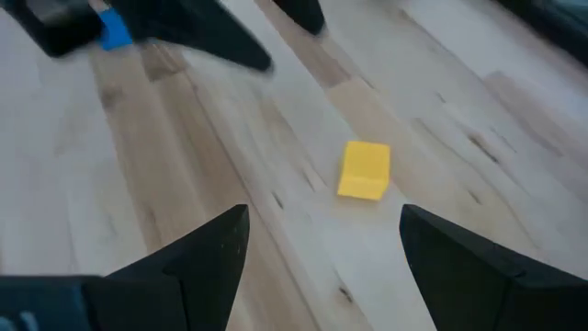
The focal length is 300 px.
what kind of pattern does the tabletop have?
it has a wood grain pattern with light and brown planks and some darker knots.

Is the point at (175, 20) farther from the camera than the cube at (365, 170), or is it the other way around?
the cube at (365, 170)

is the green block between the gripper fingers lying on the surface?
the block there is actually yellow, not green, and it's on the wood-look surface.

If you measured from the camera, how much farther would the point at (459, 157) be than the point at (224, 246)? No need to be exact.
6 inches

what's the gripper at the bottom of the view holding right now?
nothing, its fingers are open

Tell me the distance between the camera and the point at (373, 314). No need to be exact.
7 inches

